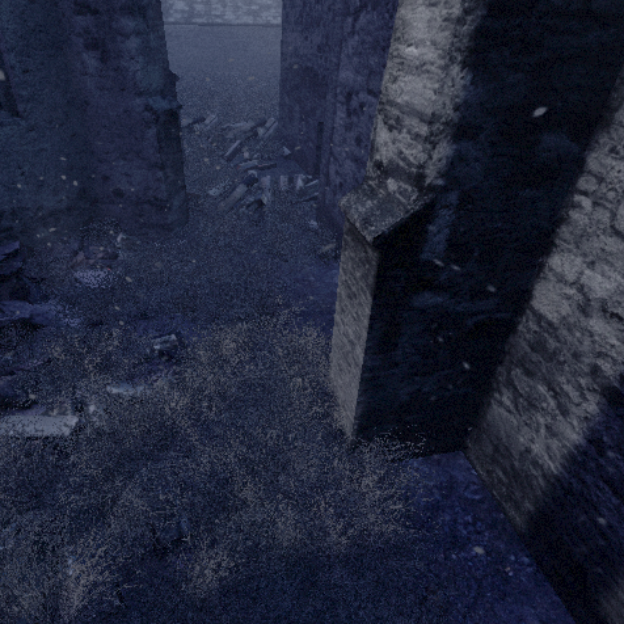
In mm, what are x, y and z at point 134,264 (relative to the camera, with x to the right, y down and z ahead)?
(-2598, -705, 5828)

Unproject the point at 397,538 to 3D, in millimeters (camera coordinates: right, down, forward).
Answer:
(541, 1465, 3002)

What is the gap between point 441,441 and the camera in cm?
400

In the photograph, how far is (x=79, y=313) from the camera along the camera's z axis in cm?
460

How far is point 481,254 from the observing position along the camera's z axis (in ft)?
9.19

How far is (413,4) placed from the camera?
7.05 feet

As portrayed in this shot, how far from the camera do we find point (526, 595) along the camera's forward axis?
3.29 metres

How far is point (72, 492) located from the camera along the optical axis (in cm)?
302

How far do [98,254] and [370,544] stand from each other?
5.25 metres

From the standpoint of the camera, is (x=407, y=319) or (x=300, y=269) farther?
(x=300, y=269)

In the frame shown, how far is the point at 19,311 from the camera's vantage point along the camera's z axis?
14.4ft

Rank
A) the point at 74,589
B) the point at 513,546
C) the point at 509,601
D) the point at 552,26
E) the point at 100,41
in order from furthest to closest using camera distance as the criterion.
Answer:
the point at 100,41, the point at 513,546, the point at 509,601, the point at 74,589, the point at 552,26

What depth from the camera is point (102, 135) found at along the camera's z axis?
5661 millimetres

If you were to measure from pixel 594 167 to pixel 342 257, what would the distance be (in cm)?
159

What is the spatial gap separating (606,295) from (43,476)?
3843mm

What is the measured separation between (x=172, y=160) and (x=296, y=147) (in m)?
5.35

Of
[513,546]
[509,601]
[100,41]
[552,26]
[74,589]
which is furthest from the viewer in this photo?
[100,41]

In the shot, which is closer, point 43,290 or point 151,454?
point 151,454

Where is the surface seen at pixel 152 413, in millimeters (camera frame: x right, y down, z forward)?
(-1447, 901, 3754)

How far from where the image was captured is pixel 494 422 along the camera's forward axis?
12.0 ft

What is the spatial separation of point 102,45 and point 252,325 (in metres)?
4.16

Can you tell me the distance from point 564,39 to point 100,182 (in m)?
6.15

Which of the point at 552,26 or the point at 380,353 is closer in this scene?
the point at 552,26
